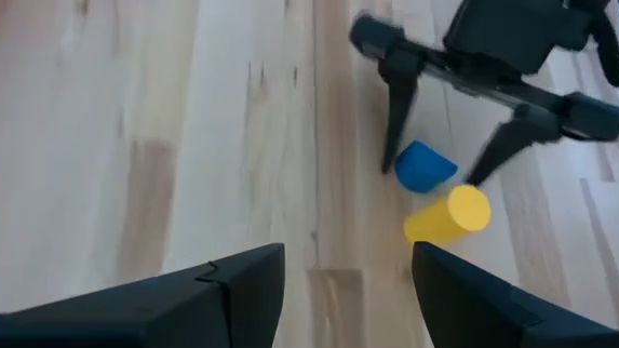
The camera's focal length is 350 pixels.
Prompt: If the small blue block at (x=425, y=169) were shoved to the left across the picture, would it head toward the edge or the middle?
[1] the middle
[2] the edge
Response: 1

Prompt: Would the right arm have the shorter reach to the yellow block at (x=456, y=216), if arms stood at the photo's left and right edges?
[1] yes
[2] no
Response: 1

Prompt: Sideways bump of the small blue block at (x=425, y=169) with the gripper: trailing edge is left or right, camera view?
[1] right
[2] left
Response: 2

